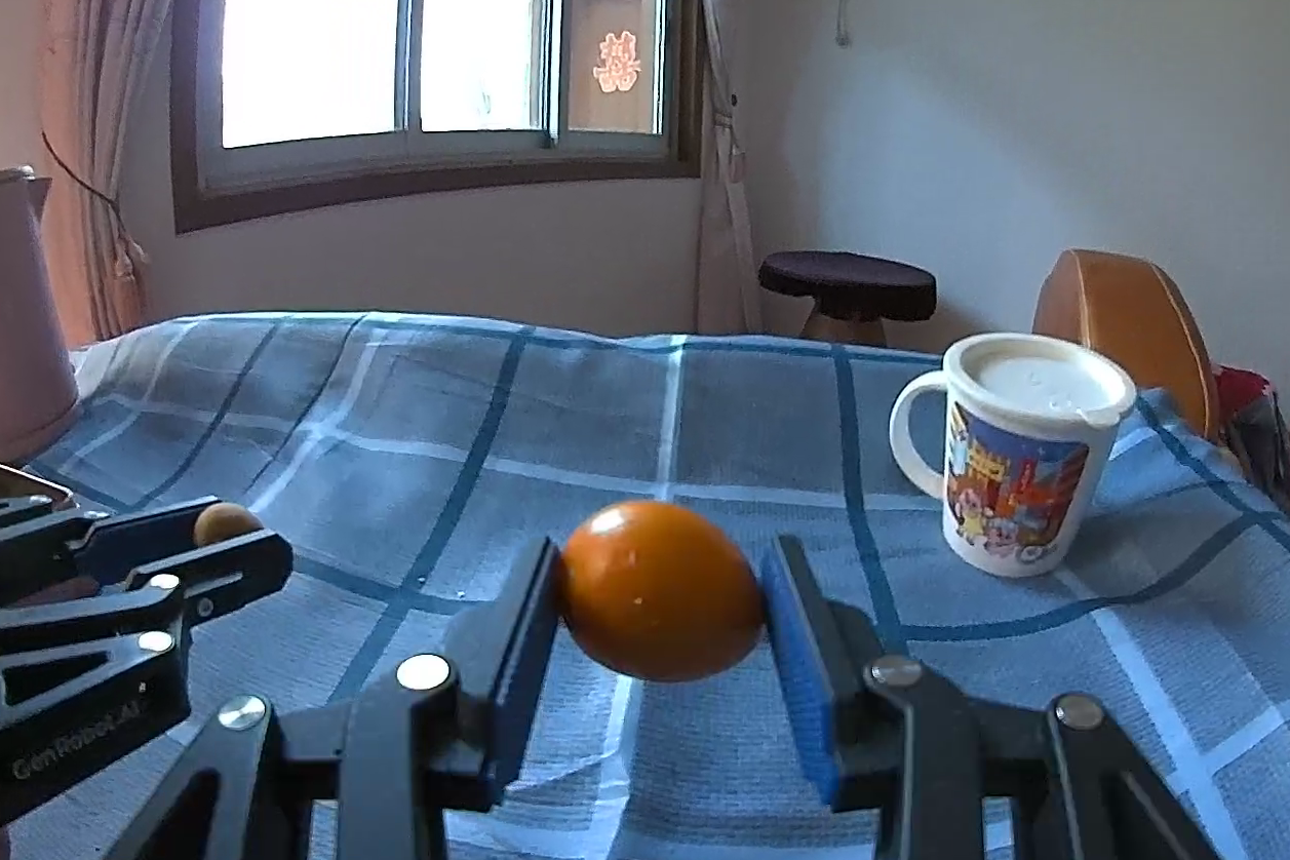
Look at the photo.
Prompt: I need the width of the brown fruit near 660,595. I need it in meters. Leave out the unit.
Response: 0.036

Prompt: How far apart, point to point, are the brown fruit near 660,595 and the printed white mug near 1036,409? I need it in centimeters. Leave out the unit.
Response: 20.0

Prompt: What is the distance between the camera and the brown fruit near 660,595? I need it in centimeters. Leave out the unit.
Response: 10.2

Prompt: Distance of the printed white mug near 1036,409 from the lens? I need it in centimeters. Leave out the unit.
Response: 22.5

